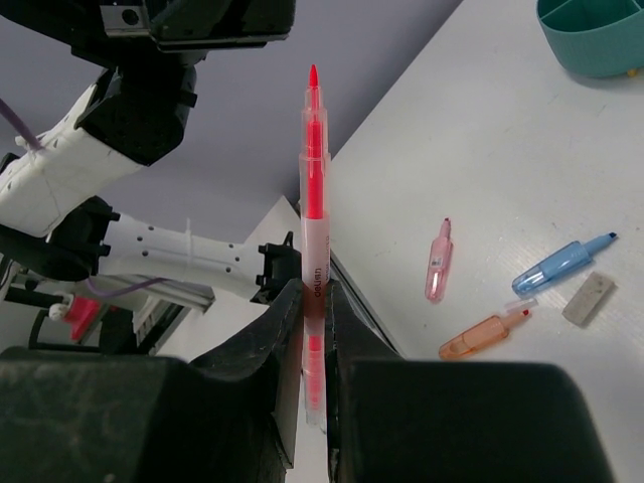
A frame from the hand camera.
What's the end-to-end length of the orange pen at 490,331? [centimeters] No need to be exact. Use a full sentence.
The longest visible dimension of the orange pen at 490,331 is 11 cm.
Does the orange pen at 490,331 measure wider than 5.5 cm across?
No
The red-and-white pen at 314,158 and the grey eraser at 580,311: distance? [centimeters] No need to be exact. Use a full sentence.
Measured in 3D, the distance from the red-and-white pen at 314,158 to the grey eraser at 580,311 is 38 cm.
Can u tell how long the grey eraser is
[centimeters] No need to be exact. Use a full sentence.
The true length of the grey eraser, not its pixel size, is 6 cm.
